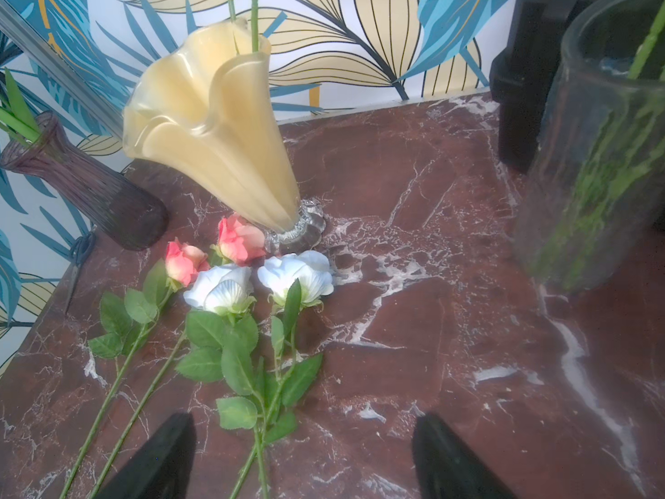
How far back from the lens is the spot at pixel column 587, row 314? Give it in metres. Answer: 0.286m.
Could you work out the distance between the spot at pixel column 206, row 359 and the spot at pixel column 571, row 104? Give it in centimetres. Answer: 35.8cm.
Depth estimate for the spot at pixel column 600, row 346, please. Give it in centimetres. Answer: 27.3cm.
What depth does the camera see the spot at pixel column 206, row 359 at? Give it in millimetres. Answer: 328mm.
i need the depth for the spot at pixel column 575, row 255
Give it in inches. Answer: 10.2in.
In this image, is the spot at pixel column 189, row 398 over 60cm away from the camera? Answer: No.
